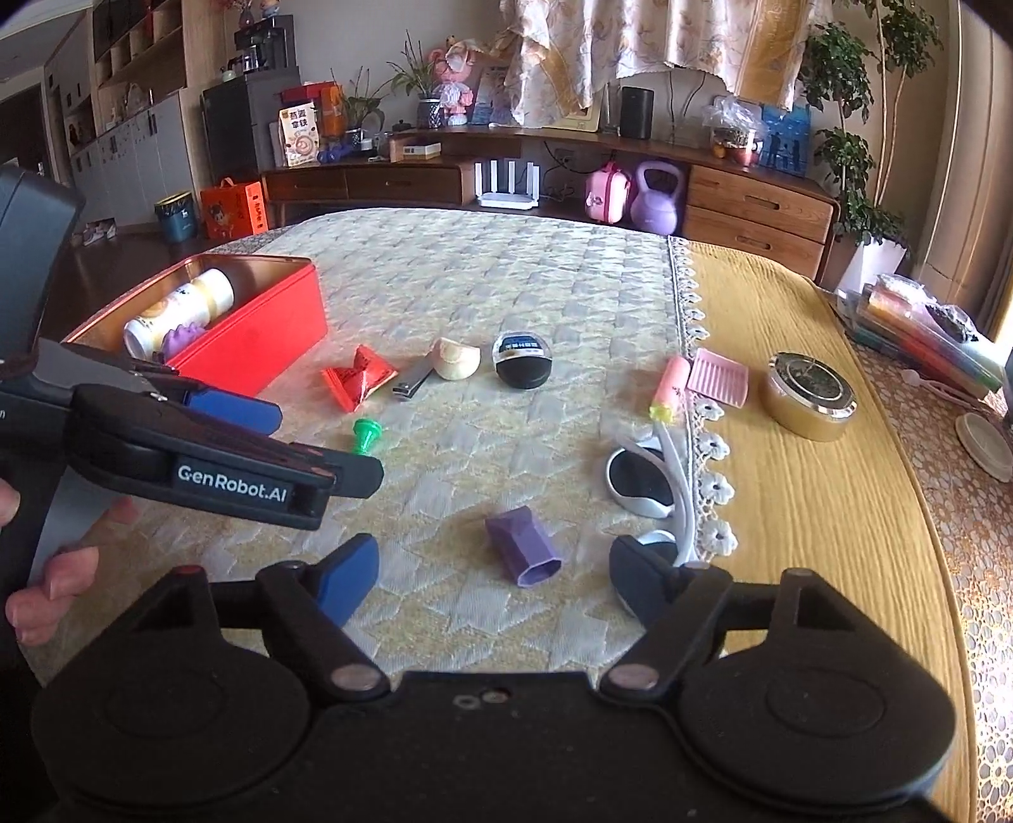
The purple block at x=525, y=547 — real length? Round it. Roughly 4cm.
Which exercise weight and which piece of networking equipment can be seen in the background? A kettlebell and a router
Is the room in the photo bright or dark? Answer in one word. Bright
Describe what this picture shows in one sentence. Black gripper devices, one held by a hand, are over a cloth-covered table scattered with small items and a red box, with wooden furniture and plants in the room behind.
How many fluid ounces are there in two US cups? There are 16 US fluid ounces in two US cups.
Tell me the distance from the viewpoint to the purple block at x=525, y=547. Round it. 19cm.
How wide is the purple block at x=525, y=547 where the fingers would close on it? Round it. Somewhere near 2cm.
